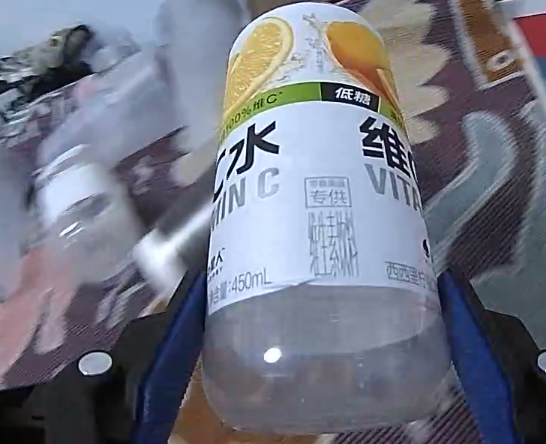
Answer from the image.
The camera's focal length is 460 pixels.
Question: Is the spot at x=355, y=215 less than 60 millimetres from the camera? Answer yes or no.
Answer: no

Question: The spot at x=409, y=6 is how far from the spot at x=355, y=215 in mm?
Answer: 331 millimetres

Question: What's farther from the viewpoint: the spot at x=471, y=103 or the spot at x=419, y=424?
Answer: the spot at x=471, y=103

Question: Estimate how far the spot at x=274, y=62 lies from the spot at x=343, y=298 in the physical scene. (Unit: mm)
Answer: 75 millimetres

Question: What distance separates the spot at x=274, y=62 from the camera in mm?
Answer: 132 millimetres

Question: What is the depth value of the spot at x=519, y=17 in mm?
Answer: 357 millimetres

